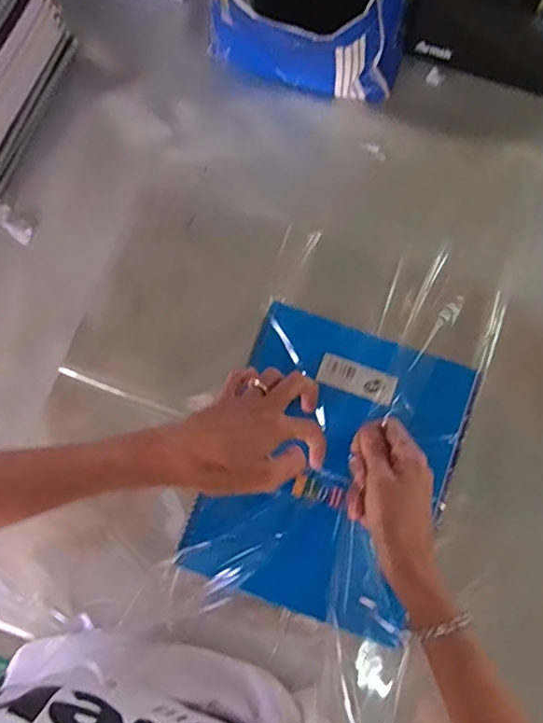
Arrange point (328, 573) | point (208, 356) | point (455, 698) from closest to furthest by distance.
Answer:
point (455, 698)
point (328, 573)
point (208, 356)

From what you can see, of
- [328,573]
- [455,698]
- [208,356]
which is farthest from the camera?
[208,356]

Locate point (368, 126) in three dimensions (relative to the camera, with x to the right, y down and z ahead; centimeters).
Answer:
(10.9, -26.1, 57.1)

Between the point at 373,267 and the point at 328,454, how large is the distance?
0.693ft

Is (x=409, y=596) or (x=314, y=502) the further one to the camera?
(x=314, y=502)

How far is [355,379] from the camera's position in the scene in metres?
0.470

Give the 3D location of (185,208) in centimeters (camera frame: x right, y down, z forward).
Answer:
(-9.2, -16.4, 56.3)

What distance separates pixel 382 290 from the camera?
1.782 ft

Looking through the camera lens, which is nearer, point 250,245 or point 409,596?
point 409,596

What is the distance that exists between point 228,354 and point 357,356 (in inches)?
5.57

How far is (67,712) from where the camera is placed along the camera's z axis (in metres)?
0.254

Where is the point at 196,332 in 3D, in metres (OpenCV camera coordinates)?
(-0.078, -0.030, 0.548)

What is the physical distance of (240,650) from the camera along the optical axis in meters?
0.479

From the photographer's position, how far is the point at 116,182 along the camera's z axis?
57.1 cm

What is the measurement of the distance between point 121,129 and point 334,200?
0.244 metres

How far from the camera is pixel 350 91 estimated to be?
0.563 m

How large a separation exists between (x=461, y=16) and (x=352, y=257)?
270 mm

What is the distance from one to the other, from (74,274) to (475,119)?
1.528 ft

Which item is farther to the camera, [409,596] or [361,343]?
[361,343]

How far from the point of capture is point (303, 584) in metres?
0.441

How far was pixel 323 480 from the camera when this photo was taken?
0.453 meters

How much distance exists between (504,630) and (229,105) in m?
0.605

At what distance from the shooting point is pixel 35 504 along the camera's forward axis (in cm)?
33.8
